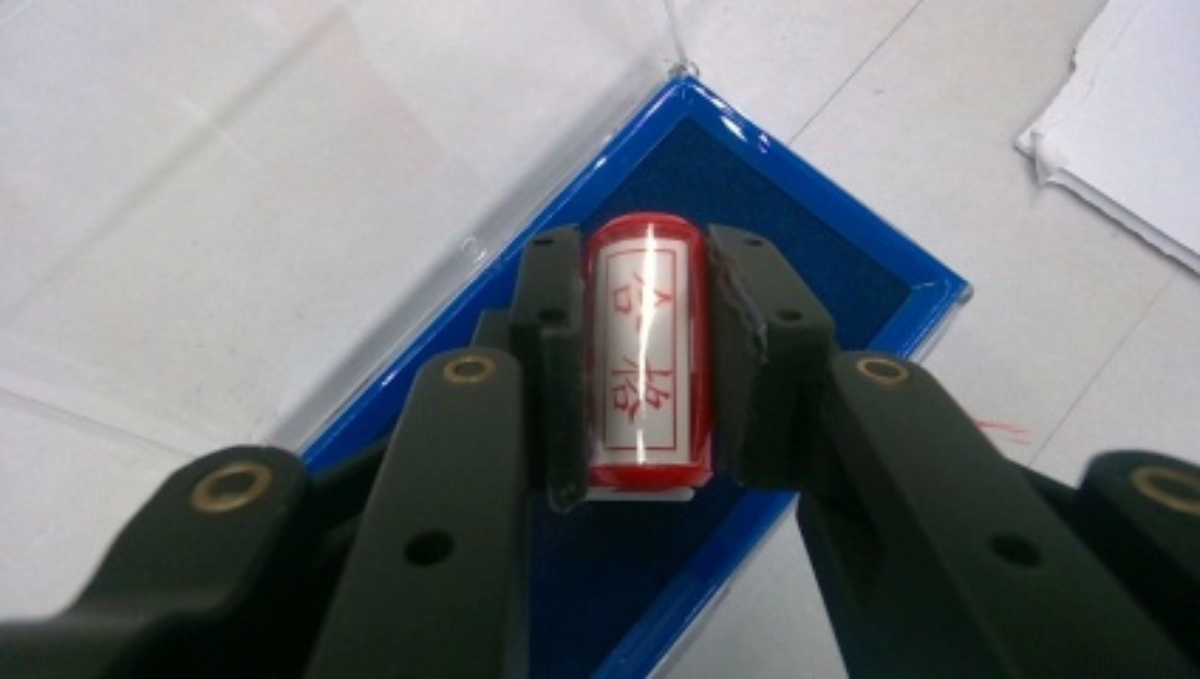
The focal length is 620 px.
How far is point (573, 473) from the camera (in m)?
0.091
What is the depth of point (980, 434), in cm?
6.8
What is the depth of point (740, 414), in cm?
9.0
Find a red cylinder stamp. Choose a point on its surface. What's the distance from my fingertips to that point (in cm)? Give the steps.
Where the fingertips would meet: pixel (627, 313), depth ~ 10.8 cm
Red cylinder stamp: pixel (646, 352), depth ~ 10.3 cm
Ahead = object depth - fingertip depth = 10.3 - 10.8 = -0.5 cm
Right of the fingertips ~ 0.3 cm
Down from the fingertips ~ 0.7 cm
Total distance = sqrt(ahead**2 + right**2 + down**2) = sqrt((-0.5)**2 + 0.3**2 + 0.7**2) = 0.9 cm
